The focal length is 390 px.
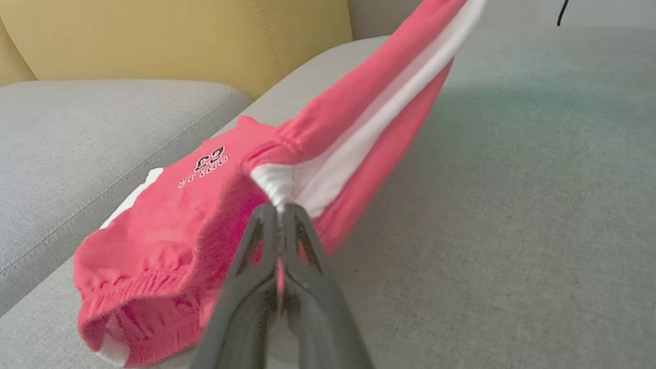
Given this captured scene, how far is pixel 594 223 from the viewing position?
244 mm

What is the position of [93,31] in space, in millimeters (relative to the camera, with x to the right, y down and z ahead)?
(-584, -383, 885)

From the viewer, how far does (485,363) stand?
18.4cm

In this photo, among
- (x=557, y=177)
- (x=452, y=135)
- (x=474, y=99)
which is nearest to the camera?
(x=557, y=177)

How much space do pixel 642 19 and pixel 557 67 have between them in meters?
0.636

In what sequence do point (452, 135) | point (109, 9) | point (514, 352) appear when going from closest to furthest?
point (514, 352) < point (452, 135) < point (109, 9)

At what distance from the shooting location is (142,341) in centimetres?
19.2

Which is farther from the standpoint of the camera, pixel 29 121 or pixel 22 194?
pixel 29 121

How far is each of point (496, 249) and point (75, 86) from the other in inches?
39.15

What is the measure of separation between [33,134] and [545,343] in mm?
757

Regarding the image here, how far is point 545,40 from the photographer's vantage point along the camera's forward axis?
47.0 centimetres

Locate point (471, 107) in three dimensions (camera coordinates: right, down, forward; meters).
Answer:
(0.128, -0.070, 0.364)

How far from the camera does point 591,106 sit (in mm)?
343

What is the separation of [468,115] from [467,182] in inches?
3.85

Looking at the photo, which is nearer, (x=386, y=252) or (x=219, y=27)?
(x=386, y=252)

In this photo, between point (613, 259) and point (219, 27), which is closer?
point (613, 259)

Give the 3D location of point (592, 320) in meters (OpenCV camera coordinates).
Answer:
(0.126, 0.065, 0.196)

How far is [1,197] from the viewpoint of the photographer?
0.462 metres

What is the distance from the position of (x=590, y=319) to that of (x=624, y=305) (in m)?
0.021

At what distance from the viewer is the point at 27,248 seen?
40.6 centimetres

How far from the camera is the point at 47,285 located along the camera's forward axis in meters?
0.300

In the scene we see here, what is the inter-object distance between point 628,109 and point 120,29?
0.918 m

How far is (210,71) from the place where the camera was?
2.471 feet
